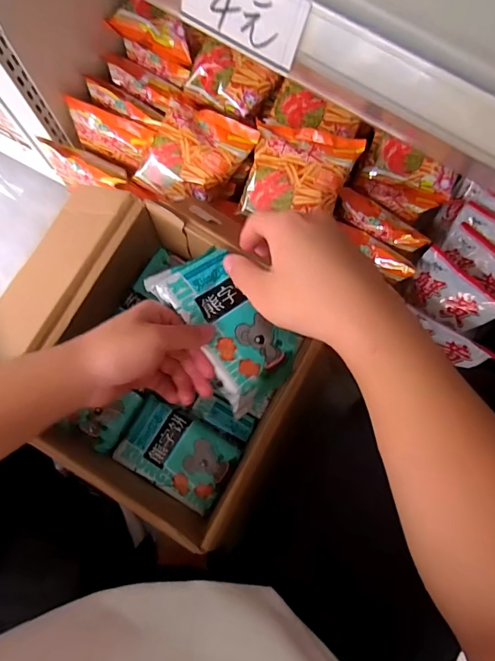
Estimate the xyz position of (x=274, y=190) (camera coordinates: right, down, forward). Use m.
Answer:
(0.034, -0.181, 0.545)

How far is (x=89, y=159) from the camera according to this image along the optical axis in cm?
60.5

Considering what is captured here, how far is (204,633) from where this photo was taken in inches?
12.42

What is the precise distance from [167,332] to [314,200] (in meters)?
0.288

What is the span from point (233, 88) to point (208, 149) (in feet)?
0.335

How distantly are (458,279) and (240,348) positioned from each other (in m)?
0.368

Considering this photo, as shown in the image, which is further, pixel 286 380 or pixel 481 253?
pixel 481 253

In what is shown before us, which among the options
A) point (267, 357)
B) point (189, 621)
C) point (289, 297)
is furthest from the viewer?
point (267, 357)

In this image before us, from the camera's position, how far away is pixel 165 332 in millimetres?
367

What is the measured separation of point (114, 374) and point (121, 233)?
0.184 meters

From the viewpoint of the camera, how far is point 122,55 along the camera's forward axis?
2.090 feet

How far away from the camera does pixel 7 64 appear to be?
0.498 metres

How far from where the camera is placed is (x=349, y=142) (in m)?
0.536

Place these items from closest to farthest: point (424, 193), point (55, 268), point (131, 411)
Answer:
1. point (55, 268)
2. point (131, 411)
3. point (424, 193)

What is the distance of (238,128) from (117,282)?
0.834 feet

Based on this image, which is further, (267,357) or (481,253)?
(481,253)

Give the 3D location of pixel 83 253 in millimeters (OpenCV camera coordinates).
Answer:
(-174, -82, 451)

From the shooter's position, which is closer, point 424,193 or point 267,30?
point 267,30

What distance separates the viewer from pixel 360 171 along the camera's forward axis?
1.973ft

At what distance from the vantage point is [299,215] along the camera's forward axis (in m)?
0.296

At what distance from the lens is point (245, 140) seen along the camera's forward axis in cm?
54.9

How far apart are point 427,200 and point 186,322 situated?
410 mm

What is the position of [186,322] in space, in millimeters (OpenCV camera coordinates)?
(-56, -8, 390)
